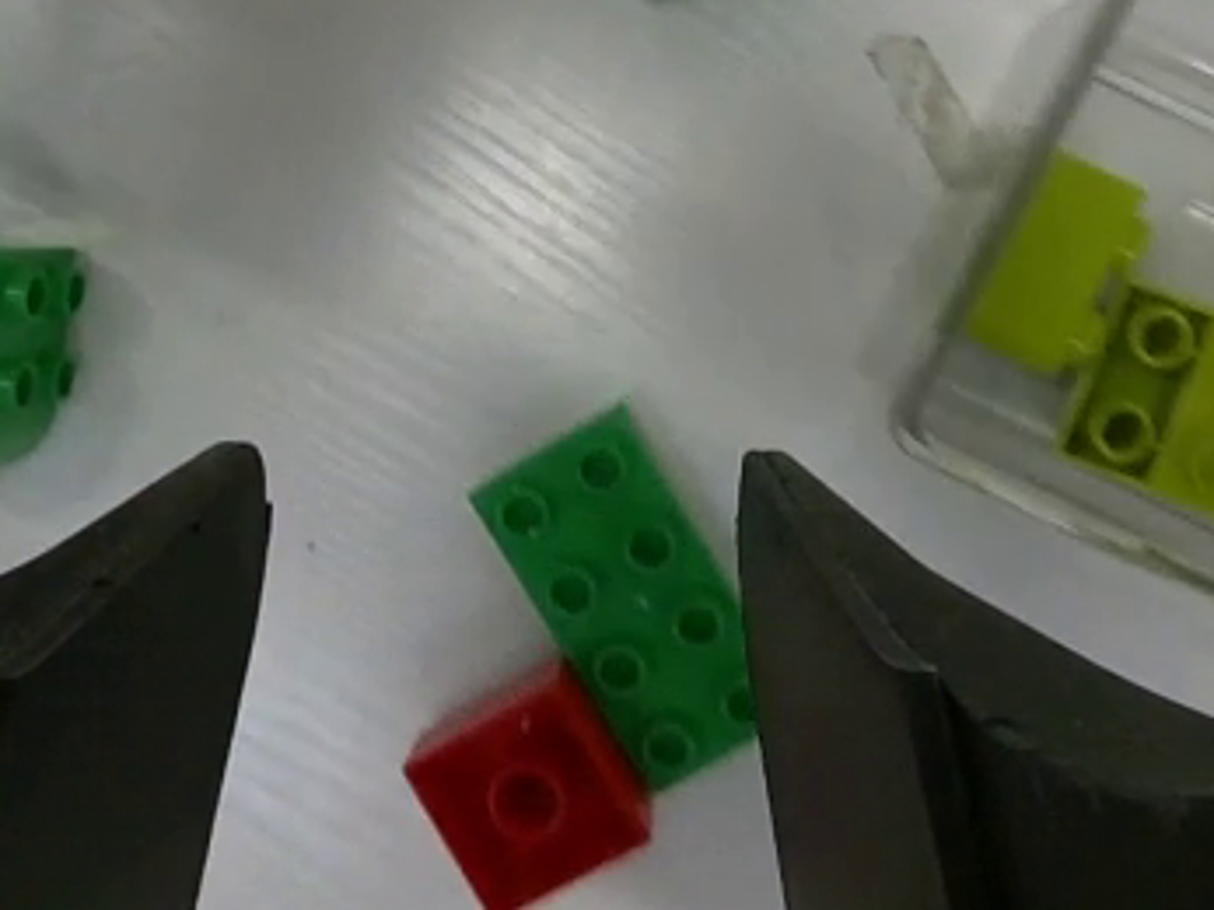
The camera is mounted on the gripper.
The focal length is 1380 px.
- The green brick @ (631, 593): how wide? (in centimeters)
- 3.2 centimeters
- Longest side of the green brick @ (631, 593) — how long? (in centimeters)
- 6.2 centimeters
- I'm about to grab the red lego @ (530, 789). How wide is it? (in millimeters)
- 33 millimeters
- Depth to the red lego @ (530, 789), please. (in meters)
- 0.235 meters
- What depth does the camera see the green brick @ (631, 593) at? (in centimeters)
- 24.0 centimeters
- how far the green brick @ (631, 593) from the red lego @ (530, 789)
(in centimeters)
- 3.7 centimeters
